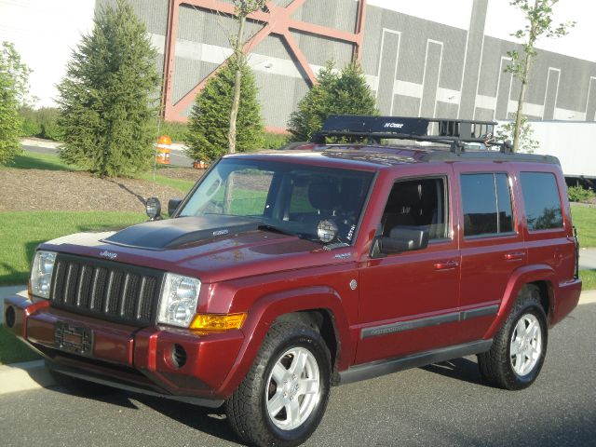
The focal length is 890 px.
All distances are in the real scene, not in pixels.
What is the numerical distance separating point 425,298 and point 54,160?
22.4m

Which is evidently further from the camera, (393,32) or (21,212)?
(393,32)

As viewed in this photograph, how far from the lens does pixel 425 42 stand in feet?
193

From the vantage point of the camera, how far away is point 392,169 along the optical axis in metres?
6.39

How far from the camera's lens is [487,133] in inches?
342

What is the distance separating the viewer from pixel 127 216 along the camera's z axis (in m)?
15.6

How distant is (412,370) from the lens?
8062 mm

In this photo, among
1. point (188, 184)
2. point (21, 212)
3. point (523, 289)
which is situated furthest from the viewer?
point (188, 184)

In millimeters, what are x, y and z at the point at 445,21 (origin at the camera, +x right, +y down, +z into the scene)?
(9891, -13510, 59562)

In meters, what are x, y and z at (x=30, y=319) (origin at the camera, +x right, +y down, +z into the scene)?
(-1.68, 0.61, 5.59)

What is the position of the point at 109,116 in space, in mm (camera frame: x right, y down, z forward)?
(-4144, -2343, 19531)

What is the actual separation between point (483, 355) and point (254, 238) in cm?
258

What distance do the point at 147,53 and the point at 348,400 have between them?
14.8 m

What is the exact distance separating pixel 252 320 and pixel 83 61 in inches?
621

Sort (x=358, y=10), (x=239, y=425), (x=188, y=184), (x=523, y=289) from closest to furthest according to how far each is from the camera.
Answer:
1. (x=239, y=425)
2. (x=523, y=289)
3. (x=188, y=184)
4. (x=358, y=10)

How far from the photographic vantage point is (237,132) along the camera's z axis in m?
28.6

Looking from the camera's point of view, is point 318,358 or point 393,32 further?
point 393,32

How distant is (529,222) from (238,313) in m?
3.53

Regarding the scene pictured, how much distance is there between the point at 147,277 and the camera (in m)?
5.23

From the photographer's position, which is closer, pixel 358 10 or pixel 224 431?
pixel 224 431

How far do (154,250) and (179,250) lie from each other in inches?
6.1

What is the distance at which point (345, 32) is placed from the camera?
54406 millimetres

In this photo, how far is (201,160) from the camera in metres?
28.6
